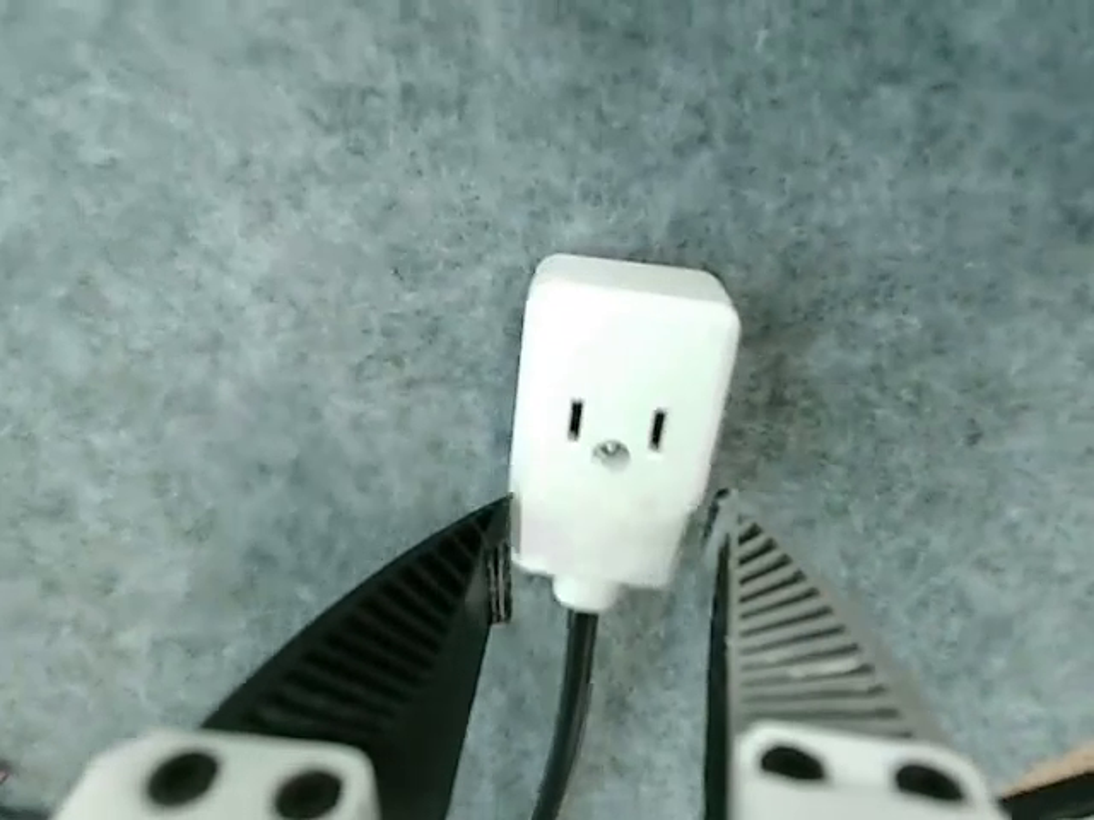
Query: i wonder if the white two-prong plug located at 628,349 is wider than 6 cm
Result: No.
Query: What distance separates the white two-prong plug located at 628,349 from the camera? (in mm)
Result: 107
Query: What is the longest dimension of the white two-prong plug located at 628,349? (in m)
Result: 0.056
